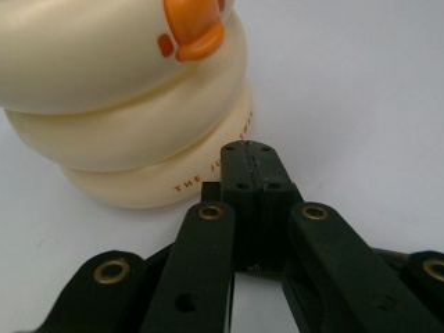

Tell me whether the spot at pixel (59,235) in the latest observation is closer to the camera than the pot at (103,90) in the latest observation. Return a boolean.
false
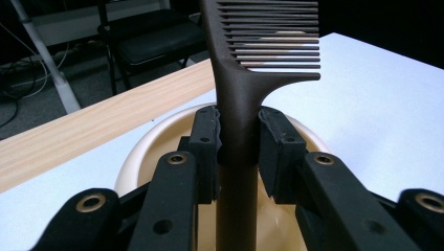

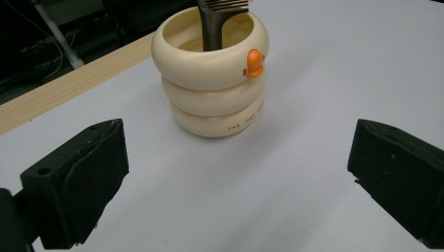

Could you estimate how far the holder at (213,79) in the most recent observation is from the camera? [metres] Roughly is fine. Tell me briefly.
Estimated at 0.18 metres.
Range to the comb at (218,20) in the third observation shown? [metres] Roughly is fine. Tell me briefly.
About 0.20 metres from the camera.
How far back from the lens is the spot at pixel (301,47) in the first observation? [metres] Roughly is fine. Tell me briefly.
Maybe 0.19 metres.
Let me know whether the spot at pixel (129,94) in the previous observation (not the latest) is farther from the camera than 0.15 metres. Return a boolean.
true
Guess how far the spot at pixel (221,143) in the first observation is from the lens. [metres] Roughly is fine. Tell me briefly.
0.13 metres or so.
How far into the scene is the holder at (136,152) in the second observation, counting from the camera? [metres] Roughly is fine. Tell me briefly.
Roughly 0.10 metres from the viewpoint.
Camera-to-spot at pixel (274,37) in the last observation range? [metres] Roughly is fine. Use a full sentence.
The spot at pixel (274,37) in the last observation sits about 0.35 metres away.
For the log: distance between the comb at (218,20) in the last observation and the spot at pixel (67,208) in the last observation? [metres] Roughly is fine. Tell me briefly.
It comes to 0.19 metres.
